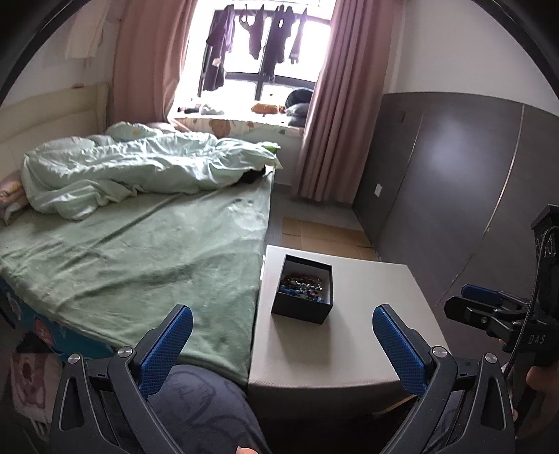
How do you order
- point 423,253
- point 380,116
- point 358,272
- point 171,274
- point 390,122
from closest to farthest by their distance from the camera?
point 171,274
point 358,272
point 423,253
point 390,122
point 380,116

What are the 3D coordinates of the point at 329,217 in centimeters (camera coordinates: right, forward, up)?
(41.4, 178.0, 21.7)

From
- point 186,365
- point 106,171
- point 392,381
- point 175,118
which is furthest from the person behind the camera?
point 175,118

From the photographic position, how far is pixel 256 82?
2161 mm

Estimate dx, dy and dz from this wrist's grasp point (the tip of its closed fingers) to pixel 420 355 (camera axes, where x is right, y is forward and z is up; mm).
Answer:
(58, -64, -12)

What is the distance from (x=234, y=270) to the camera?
469 millimetres

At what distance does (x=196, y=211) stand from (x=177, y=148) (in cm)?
70.6

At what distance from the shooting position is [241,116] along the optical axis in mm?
1808

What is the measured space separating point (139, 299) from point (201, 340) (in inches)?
6.27

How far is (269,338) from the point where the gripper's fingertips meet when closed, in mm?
249

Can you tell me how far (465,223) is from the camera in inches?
25.60

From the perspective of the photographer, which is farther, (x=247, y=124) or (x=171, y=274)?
(x=247, y=124)

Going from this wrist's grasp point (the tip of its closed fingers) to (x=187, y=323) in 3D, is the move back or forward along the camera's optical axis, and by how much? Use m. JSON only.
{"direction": "back", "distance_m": 0.023}

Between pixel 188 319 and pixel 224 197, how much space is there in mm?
702

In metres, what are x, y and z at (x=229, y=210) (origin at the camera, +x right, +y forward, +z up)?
(-0.171, 0.691, 0.108)

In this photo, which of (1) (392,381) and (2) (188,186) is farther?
(2) (188,186)

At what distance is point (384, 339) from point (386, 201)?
1.490 m

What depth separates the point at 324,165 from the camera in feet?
5.583

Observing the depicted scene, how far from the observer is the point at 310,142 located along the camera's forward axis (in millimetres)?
1625

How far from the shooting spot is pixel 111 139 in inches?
37.16

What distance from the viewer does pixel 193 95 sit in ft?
7.019

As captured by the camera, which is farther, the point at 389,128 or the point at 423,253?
the point at 389,128

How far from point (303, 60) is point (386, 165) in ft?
5.974

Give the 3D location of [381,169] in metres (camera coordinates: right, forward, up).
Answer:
(0.772, 1.463, 0.564)

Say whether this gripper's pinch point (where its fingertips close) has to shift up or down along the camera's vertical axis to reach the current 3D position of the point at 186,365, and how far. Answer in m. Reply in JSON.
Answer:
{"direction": "down", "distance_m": 0.145}

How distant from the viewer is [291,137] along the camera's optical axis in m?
1.718

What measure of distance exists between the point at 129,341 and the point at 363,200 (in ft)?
6.091
